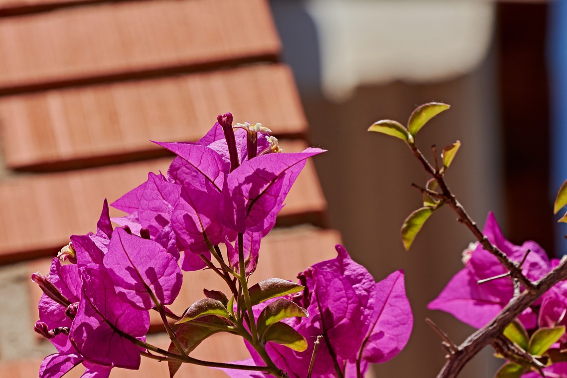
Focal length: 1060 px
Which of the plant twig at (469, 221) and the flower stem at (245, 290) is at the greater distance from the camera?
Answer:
plant twig
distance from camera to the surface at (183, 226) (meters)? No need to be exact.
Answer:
0.42
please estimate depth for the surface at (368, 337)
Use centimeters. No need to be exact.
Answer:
46
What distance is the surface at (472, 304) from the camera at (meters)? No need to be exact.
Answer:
0.54
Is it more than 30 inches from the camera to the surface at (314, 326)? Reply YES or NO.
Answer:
NO
